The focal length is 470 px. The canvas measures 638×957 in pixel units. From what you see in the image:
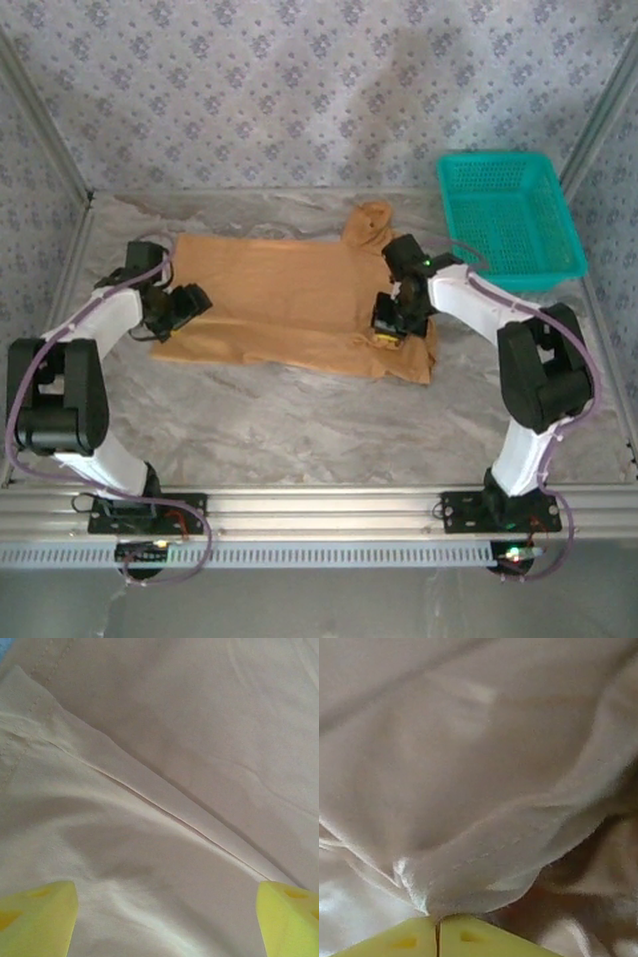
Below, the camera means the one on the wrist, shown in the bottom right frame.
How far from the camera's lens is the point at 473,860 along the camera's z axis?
10.5 centimetres

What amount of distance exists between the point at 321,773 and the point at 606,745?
3.12 inches

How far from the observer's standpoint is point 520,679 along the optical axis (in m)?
0.113

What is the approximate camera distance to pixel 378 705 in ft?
0.413

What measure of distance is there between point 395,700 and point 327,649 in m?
0.024

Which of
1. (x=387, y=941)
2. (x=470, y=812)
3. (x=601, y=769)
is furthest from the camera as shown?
(x=470, y=812)

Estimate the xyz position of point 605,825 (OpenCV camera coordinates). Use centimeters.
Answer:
(3.1, 0.7, 11.7)

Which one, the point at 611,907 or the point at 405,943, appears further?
the point at 611,907

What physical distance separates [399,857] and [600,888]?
0.176ft

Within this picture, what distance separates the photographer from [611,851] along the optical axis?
116 mm

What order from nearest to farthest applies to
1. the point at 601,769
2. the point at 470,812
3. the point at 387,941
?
1. the point at 387,941
2. the point at 601,769
3. the point at 470,812

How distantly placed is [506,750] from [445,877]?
0.122 ft

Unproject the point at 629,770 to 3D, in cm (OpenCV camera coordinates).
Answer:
(3.4, -0.6, 10.8)

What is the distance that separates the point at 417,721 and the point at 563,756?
0.040 metres

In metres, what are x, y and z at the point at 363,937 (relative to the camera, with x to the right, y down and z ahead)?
(-0.039, 0.047, 0.157)

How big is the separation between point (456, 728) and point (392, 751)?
0.067ft

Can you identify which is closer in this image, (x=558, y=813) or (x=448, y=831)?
(x=558, y=813)

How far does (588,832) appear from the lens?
114 millimetres

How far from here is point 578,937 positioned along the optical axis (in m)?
0.123

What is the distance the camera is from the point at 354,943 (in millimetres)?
158

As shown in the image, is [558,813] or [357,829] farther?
[357,829]

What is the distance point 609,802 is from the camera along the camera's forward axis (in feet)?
0.366

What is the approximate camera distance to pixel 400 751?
12.9 cm
